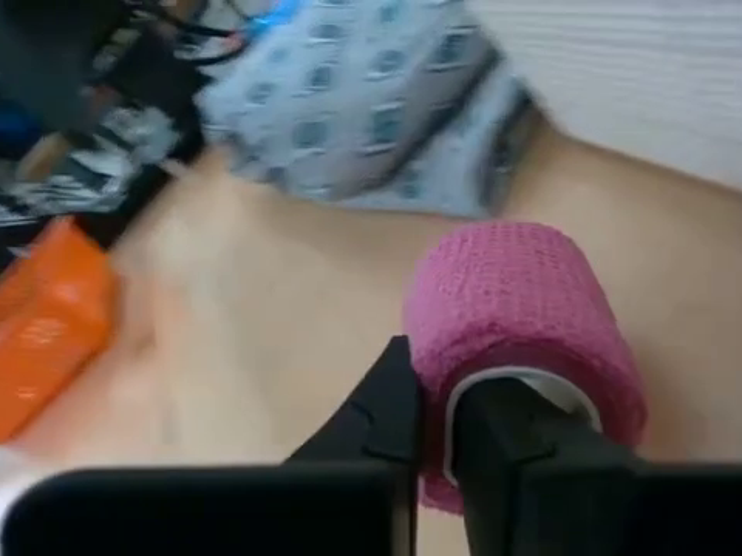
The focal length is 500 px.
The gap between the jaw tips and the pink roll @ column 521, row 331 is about 3.3 centimetres.
